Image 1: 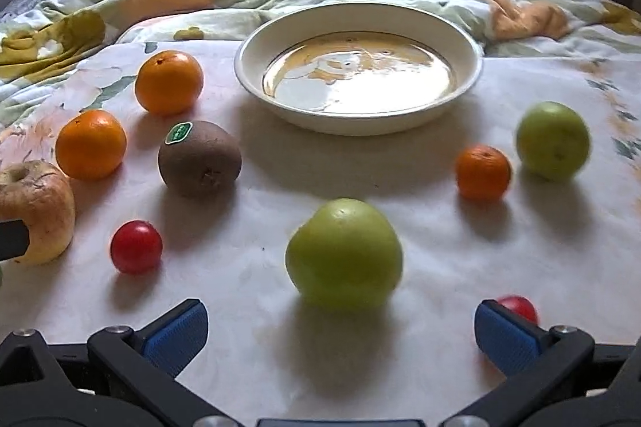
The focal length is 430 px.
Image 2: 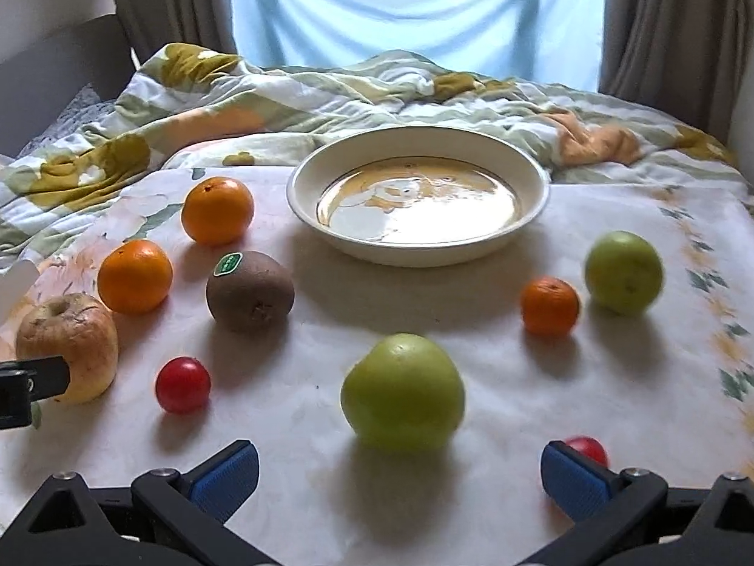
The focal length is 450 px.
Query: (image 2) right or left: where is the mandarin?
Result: right
